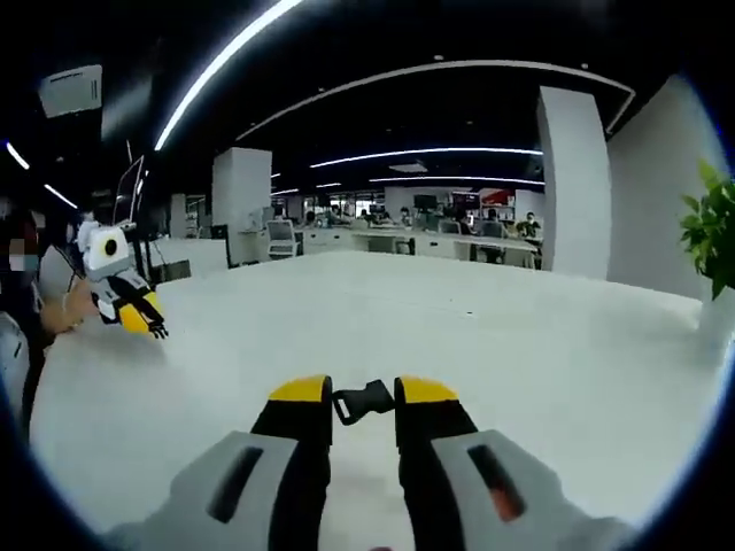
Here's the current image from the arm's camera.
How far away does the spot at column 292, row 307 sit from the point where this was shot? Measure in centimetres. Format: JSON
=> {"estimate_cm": 41}
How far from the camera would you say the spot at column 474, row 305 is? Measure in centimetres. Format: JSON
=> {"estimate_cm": 42}
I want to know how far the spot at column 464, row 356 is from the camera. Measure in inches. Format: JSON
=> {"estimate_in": 10}
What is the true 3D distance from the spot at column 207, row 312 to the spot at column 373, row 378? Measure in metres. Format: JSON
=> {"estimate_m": 0.32}
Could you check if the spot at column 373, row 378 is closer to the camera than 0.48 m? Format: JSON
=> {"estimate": true}
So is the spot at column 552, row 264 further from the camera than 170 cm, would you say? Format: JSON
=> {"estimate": true}
